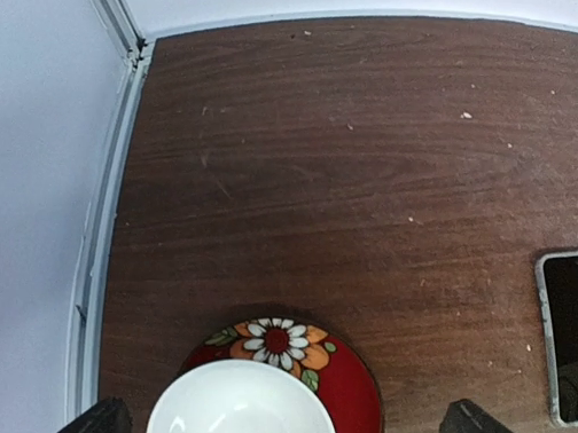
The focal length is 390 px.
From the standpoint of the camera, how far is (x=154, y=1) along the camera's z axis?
17.50 inches

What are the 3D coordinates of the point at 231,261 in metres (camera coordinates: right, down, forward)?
(-0.049, 0.038, 0.322)

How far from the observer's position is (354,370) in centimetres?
26.1

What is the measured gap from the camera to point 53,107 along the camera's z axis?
1.099ft

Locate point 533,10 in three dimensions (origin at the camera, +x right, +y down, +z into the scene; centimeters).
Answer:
(35.8, -30.3, 43.3)

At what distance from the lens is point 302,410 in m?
0.216

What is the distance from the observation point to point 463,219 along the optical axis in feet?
1.050

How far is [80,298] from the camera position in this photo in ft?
1.083

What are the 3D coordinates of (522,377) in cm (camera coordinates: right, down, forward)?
(19.1, 13.0, 25.7)

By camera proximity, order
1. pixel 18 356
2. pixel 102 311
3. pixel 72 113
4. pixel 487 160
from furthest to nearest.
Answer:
1. pixel 72 113
2. pixel 487 160
3. pixel 102 311
4. pixel 18 356

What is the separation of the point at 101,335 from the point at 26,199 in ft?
0.459

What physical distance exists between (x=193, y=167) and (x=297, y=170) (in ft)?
0.335

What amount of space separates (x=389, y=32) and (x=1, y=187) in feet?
1.475

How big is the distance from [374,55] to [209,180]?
0.238m

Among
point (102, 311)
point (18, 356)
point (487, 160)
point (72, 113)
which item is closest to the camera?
point (18, 356)

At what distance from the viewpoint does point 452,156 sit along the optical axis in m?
0.348

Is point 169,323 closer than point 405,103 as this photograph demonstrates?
Yes

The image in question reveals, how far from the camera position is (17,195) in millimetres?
281

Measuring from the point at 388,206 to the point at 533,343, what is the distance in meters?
0.176

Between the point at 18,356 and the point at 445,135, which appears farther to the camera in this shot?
the point at 445,135

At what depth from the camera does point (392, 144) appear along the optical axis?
1.177ft

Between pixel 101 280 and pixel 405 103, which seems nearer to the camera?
pixel 101 280

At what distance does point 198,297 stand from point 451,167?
25.7 centimetres
